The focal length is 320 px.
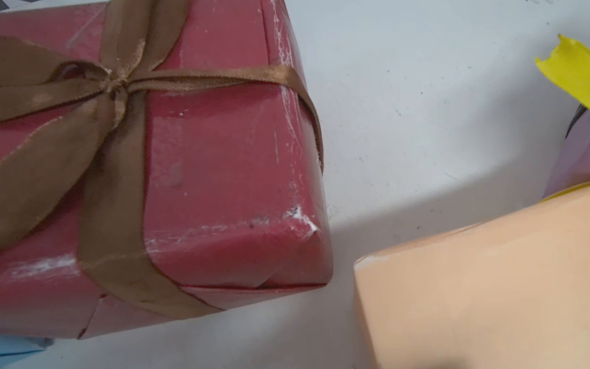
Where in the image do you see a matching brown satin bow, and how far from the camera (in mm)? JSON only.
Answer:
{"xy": [116, 83], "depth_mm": 143}

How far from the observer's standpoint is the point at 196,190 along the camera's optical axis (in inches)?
4.81

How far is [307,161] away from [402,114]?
0.123m

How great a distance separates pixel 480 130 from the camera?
203 mm

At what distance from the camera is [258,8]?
166 millimetres

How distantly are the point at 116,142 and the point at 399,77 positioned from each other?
7.46 inches

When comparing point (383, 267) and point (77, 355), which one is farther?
point (77, 355)

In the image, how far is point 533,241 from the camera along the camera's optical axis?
0.336ft

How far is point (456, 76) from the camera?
23.0 cm

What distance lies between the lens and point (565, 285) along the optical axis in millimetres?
94

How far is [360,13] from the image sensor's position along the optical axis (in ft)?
0.932

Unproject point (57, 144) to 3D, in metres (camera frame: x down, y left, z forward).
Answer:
(-0.012, 0.079, 0.130)

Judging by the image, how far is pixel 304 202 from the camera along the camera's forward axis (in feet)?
0.375

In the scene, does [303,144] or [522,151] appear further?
[522,151]

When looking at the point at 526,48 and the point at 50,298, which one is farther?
the point at 526,48

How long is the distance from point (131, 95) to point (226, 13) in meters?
0.057

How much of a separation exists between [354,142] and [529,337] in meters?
0.150

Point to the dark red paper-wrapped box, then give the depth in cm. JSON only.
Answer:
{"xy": [219, 166], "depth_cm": 12.6}

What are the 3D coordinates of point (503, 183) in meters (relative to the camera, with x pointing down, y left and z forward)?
(-0.001, -0.133, 0.181)
